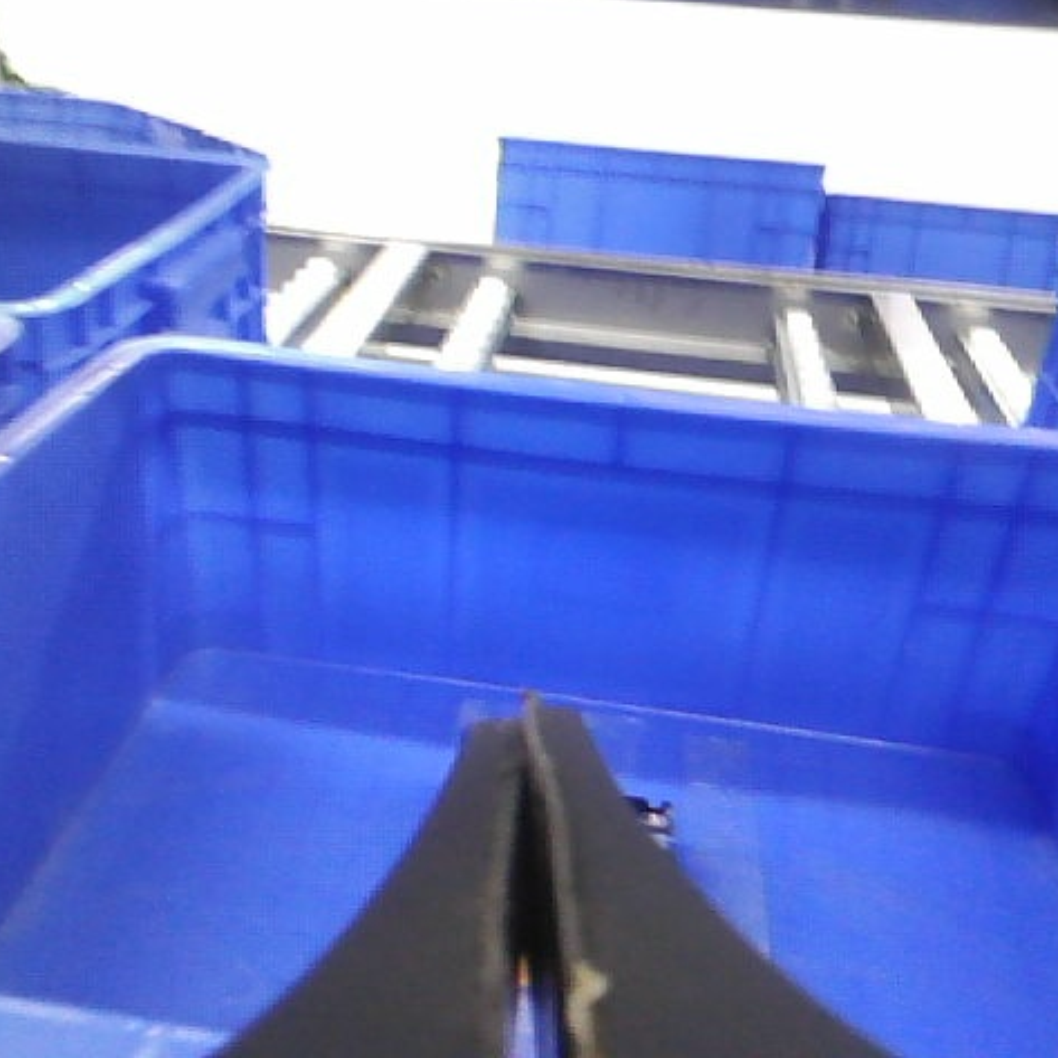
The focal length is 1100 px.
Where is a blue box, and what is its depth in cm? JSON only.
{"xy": [904, 240], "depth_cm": 168.1}
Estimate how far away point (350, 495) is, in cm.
48.8
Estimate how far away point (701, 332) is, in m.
1.13
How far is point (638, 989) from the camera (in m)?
0.07
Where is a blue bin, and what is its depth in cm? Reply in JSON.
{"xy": [567, 195], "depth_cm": 143.7}
